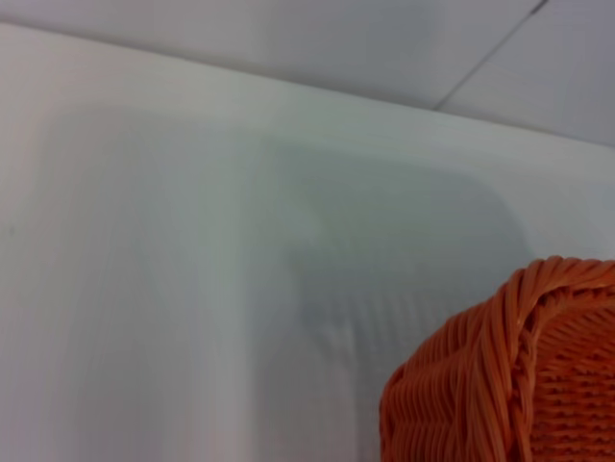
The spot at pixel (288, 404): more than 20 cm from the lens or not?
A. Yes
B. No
A
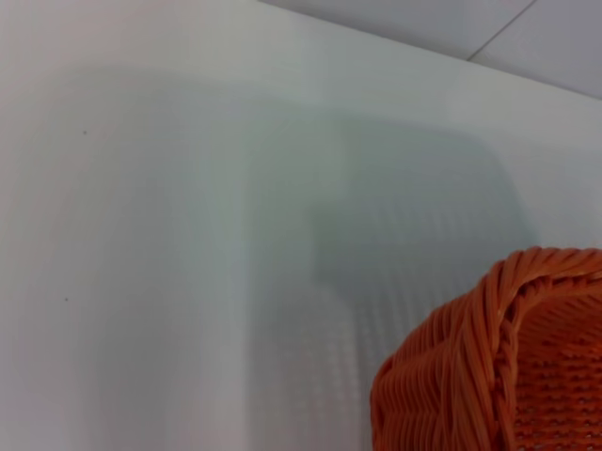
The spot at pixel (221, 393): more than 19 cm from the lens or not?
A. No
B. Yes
B
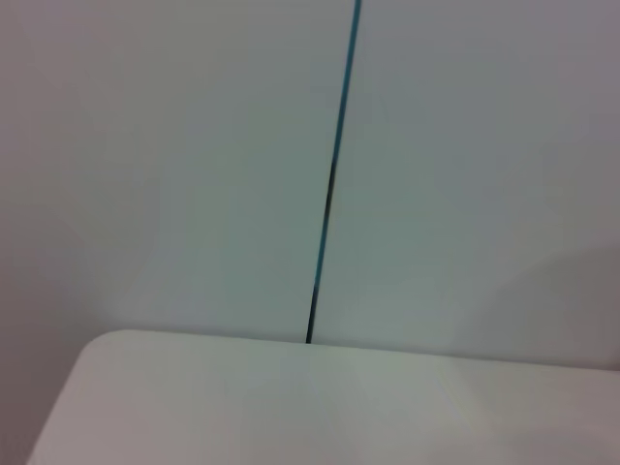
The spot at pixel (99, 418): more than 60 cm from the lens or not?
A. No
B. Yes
A
